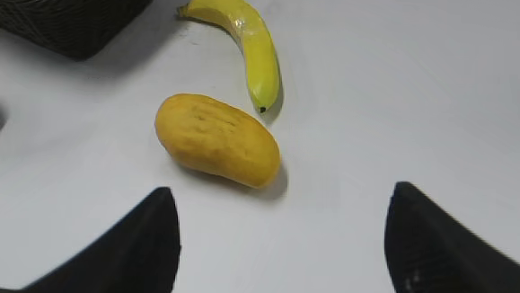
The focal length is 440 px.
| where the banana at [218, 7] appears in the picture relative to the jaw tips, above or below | Above. |
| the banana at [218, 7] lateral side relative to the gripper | Left. |
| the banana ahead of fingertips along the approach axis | 38.1 centimetres. |
